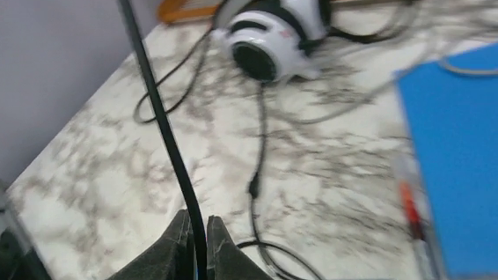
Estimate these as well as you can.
If a laser pointer held at the marble put its dot on the white-and-black headphones, in which direction across the image was it shining, right or left? Answer: right
Of two statements, 'the blue board at (451, 108) is left of the centre' and 'the blue board at (451, 108) is right of the centre', which is false, the second or the first? Answer: the first
Compared with the marble, which side edge of the frame is the white-and-black headphones farther from, right or left? Answer: left
With y measured upward from the image's bottom edge, which of the white-and-black headphones or the marble comes first when sorting by y ascending? Answer: the marble
